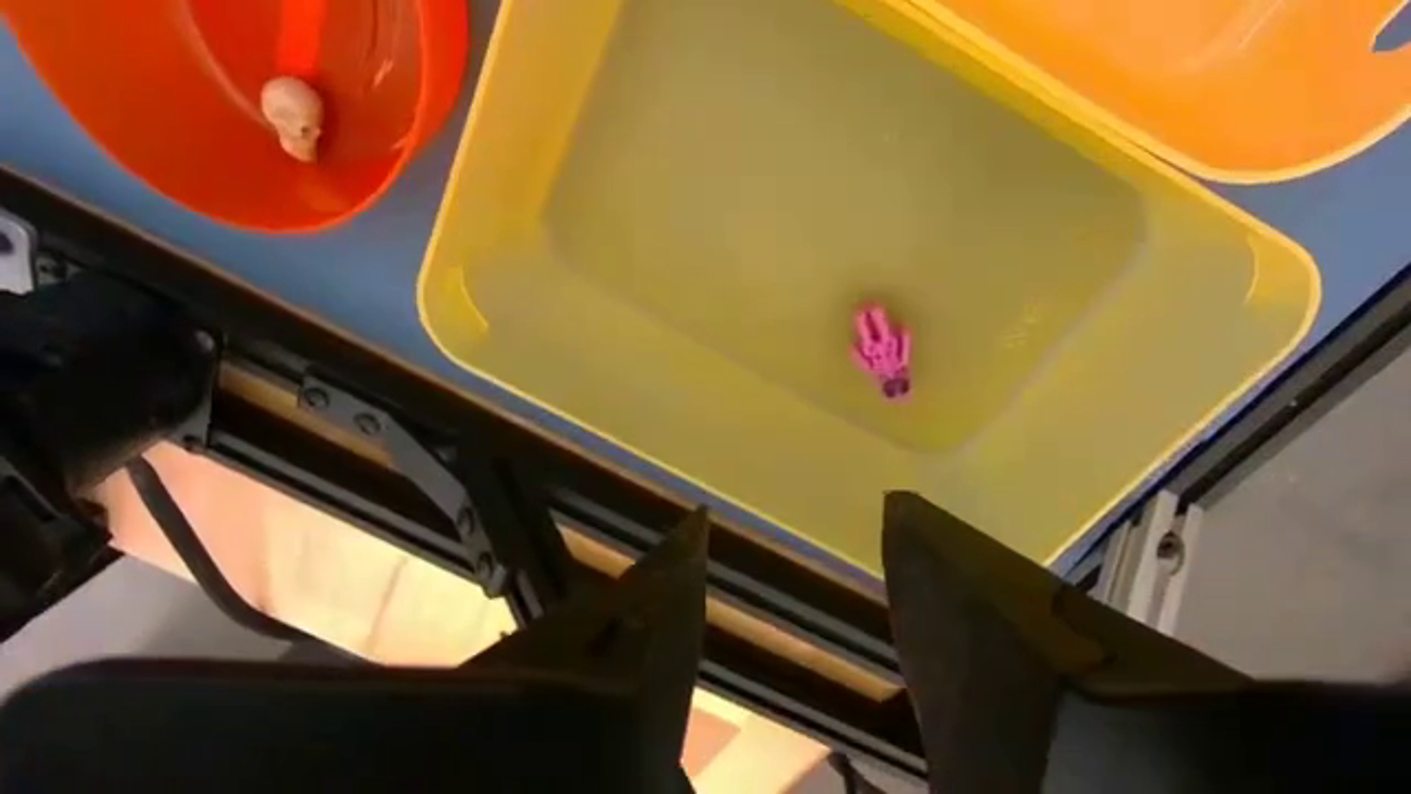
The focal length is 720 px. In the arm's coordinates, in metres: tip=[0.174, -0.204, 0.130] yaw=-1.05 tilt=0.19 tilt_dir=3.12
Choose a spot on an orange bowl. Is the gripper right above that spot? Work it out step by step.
Orange bowl: at (155, 67)
Where the gripper would land: (786, 252)
Gap right in the image ≈ -0.192 m
Gap up in the image ≈ 0.056 m
Image right, in the arm's axes = (cos(yaw), sin(yaw)) = (cos(-1.05), sin(-1.05)) = (0.498, -0.867)
Image up, in the arm's axes = (-sin(yaw), cos(yaw)) = (0.867, 0.498)
Move = gap right × image right + gap up × image up = -0.192 × (0.498, -0.867) + 0.056 × (0.867, 0.498) = (-0.047, 0.194) m
New position = tip + move = (0.174, -0.204) + (-0.047, 0.194) = (0.127, -0.010) m
Distance to move = √((-0.047)² + 0.194²) = 0.200 m
Lined up (within 0.02 m)? 0.200 ≥ 0.02, so no
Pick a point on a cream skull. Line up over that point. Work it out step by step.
Cream skull: at (292, 106)
Where the gripper would land: (786, 252)
Gap right in the image ≈ -0.153 m
Gap up in the image ≈ 0.044 m
Image right, in the arm's axes = (cos(yaw), sin(yaw)) = (cos(-1.05), sin(-1.05)) = (0.498, -0.867)
Image up, in the arm's axes = (-sin(yaw), cos(yaw)) = (0.867, 0.498)
Move = gap right × image right + gap up × image up = -0.153 × (0.498, -0.867) + 0.044 × (0.867, 0.498) = (-0.038, 0.155) m
New position = tip + move = (0.174, -0.204) + (-0.038, 0.155) = (0.136, -0.049) m
Distance to move = √((-0.038)² + 0.155²) = 0.160 m
Lined up already (within 0.02 m)? 0.160 ≥ 0.02, so no
